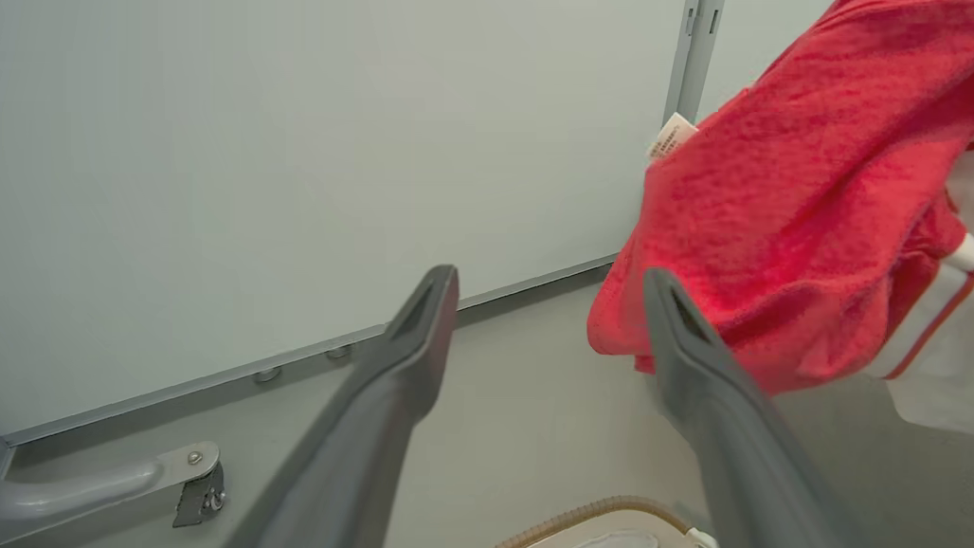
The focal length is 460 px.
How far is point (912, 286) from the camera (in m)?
0.16
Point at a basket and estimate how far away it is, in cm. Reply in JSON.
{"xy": [622, 514], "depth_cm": 42.0}
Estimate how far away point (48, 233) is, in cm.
42.8
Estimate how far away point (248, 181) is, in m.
0.50
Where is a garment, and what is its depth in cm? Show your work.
Location: (799, 222)
Edges: (758, 80), (936, 280)
Apparent size = sqrt((936 - 758)**2 + (280 - 80)**2) = 268 px
Actual size ~ 9.3 cm
Distance from the camera = focal length * actual size / apparent size = 460 * 9.3 / 268 = 16.0 cm
